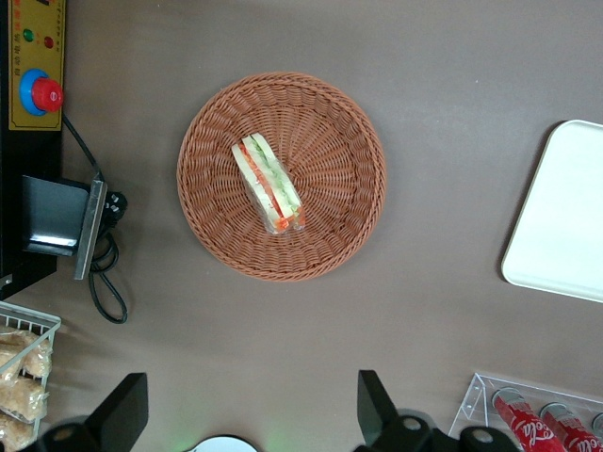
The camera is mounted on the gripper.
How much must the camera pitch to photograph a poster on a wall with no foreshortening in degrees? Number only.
76
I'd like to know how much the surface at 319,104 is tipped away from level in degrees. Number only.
64
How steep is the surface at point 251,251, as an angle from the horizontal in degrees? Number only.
37
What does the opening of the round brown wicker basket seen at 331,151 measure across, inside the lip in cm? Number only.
28
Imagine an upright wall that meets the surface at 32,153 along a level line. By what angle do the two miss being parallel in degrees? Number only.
4
